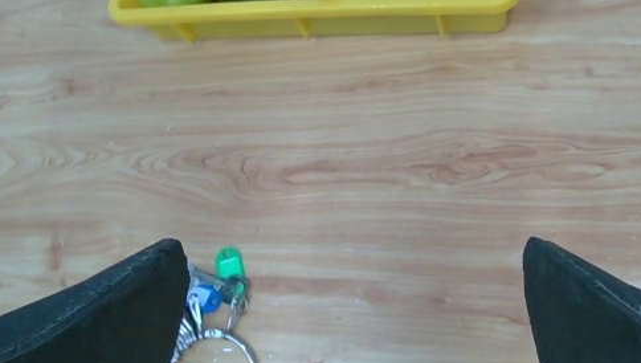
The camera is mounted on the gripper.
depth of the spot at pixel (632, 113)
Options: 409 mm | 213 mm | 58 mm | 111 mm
409 mm

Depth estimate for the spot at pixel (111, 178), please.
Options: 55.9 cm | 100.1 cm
55.9 cm

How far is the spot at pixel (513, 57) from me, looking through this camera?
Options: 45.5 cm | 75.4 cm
45.5 cm

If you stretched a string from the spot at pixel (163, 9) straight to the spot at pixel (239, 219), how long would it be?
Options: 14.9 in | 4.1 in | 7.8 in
7.8 in

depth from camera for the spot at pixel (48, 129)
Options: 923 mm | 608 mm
608 mm

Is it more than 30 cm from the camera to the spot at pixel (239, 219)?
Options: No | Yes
Yes

